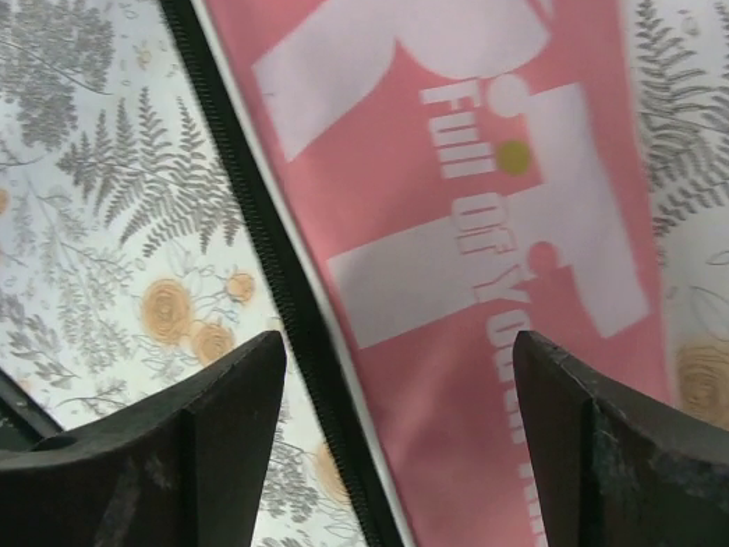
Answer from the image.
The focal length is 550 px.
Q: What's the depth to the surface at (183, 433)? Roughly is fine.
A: 0.09 m
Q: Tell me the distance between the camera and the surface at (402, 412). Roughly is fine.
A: 0.16 m
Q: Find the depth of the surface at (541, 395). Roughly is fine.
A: 0.12 m
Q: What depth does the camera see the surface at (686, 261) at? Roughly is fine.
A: 0.22 m
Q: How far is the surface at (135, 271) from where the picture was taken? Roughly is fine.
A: 0.35 m
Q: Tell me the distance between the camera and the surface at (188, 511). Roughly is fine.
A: 0.09 m
